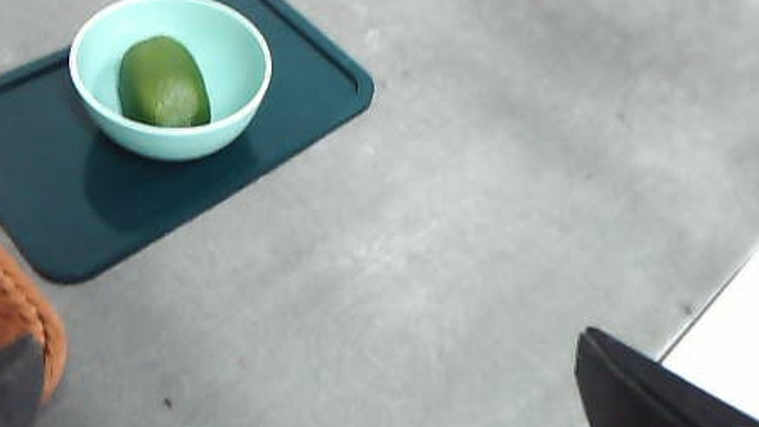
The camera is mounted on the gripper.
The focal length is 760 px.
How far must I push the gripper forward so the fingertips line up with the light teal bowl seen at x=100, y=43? 38.3cm or so.
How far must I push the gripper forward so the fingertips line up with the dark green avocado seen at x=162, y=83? 35.0cm or so.
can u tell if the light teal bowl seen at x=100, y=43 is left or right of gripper Confirmed: left.
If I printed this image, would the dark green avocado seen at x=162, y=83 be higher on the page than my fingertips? Yes.
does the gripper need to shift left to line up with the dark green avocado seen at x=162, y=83 Yes
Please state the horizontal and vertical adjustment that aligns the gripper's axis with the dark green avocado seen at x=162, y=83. It's 9.3cm left and 4.3cm down.
